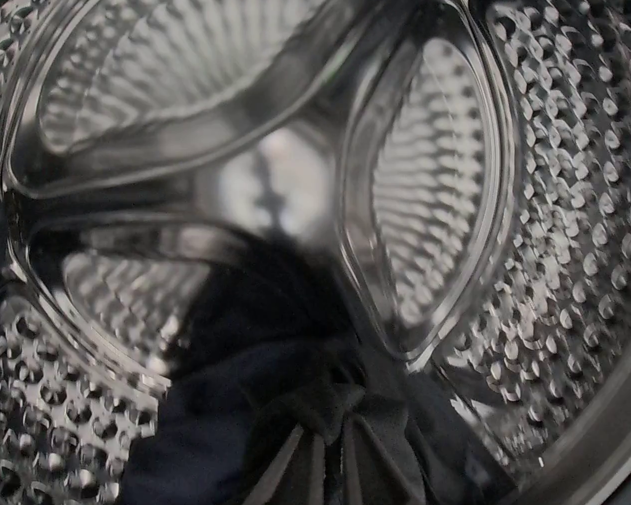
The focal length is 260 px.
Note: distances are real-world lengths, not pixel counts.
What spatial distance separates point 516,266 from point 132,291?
37.4 centimetres

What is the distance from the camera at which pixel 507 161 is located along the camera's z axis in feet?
0.755

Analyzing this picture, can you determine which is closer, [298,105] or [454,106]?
[298,105]

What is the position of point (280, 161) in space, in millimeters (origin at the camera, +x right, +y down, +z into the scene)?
(-24, -62, 171)

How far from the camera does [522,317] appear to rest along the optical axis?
0.681 ft

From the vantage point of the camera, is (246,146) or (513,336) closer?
(246,146)

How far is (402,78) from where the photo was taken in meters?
0.183

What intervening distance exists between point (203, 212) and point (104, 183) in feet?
0.271

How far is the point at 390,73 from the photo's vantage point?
177mm

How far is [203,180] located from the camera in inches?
6.60

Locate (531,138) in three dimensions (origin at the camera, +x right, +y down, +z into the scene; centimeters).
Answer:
(21.5, -12.1, 20.1)

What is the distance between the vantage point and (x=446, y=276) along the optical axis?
268mm

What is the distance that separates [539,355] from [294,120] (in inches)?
11.34

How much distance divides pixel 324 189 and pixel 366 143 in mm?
47

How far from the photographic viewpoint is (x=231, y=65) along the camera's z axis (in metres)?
0.154

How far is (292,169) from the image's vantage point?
0.573 feet
